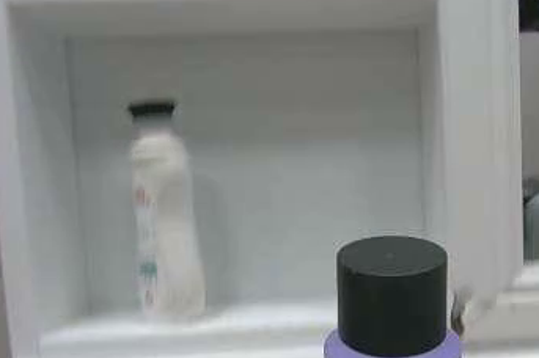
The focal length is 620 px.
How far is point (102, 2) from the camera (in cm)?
37.3
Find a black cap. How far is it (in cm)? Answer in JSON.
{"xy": [154, 107], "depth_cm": 40.3}
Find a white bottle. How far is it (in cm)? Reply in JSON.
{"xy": [172, 272], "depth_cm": 40.5}
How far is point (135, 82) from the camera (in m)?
0.463
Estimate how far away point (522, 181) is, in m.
0.406
